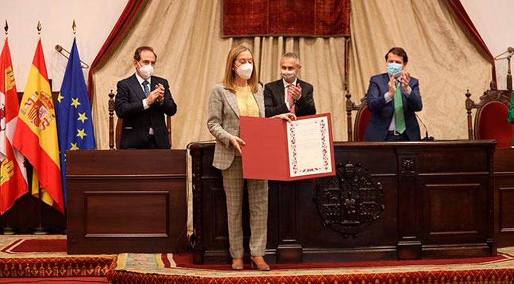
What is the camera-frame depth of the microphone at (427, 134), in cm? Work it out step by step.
Opposite edges: (416, 113), (433, 140)
Physical span across the view ≈ 22.6 cm
Span in the image = √((433 − 416)² + (140 − 113)²) = 32 px
Focal length ≈ 750 px
Depth = focal length × physical span / span in the image = 750 × 22.6 / 32 = 529.7 cm
